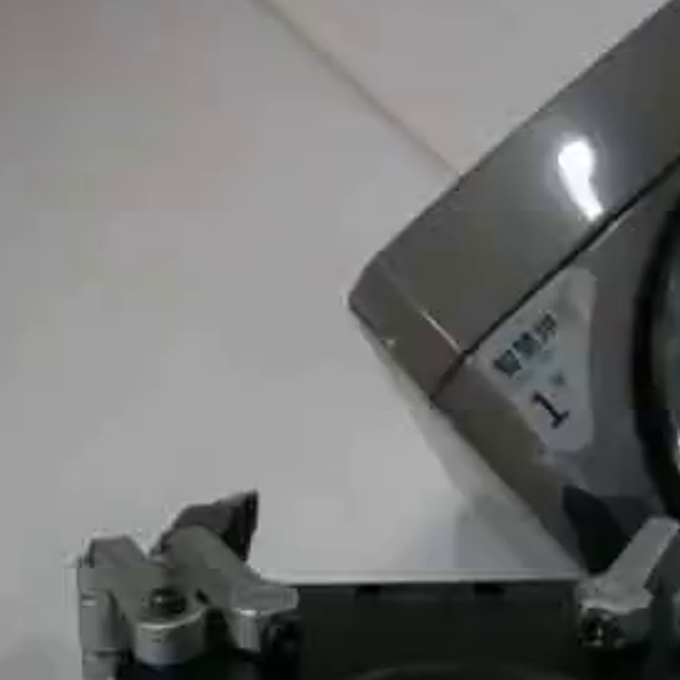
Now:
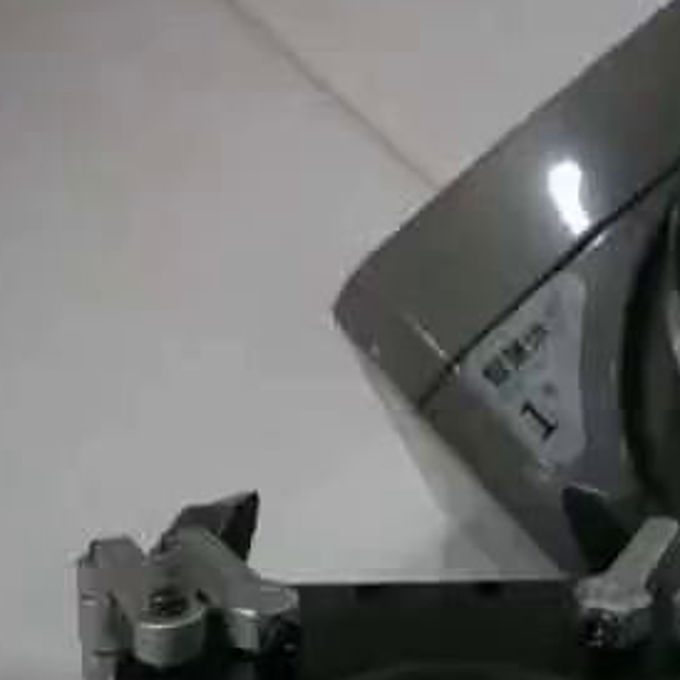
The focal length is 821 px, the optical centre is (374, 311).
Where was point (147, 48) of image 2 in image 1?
[158, 30]
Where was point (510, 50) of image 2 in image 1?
[521, 30]
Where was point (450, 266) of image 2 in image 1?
[462, 259]
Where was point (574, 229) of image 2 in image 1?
[583, 224]
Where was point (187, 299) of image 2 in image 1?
[202, 281]
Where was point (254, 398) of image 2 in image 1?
[269, 379]
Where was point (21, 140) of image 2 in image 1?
[35, 124]
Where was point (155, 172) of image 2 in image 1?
[168, 155]
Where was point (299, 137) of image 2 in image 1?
[310, 119]
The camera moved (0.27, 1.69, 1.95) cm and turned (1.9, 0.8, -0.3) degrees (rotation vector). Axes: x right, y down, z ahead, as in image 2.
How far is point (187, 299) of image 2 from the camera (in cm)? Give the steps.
Same point in image 1: (202, 281)
Lens distortion: small
With the camera's turn undone = (202, 281) rotated by (-1.9, -0.8, 0.3) degrees = (190, 307)
Shift in y = 307 - 299 = 8 px, too small to triangulate
Estimated depth ≈ 162.3 cm
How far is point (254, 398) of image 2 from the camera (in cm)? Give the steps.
Same point in image 1: (269, 379)
Lens distortion: small
With the camera's turn undone = (269, 379) rotated by (-1.9, -0.8, 0.3) degrees = (257, 406)
Shift in y = 406 - 398 = 8 px, too small to triangulate
Estimated depth ≈ 148.5 cm
